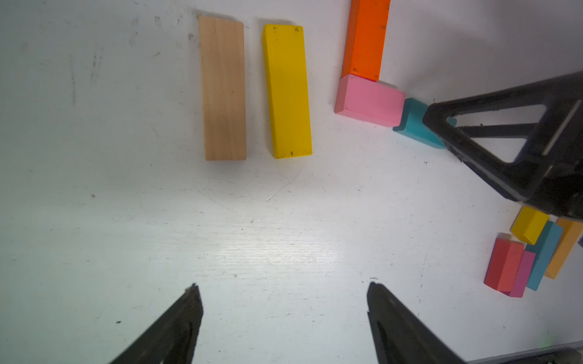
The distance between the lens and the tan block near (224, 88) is 14.3 cm.
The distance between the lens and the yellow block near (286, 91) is 15.3 cm.
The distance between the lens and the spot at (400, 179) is 20.3 cm.
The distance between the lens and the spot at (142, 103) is 13.9 cm.
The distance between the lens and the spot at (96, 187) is 13.8 cm.
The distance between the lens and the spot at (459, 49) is 20.4 cm.
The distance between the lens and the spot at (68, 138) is 13.0 cm.
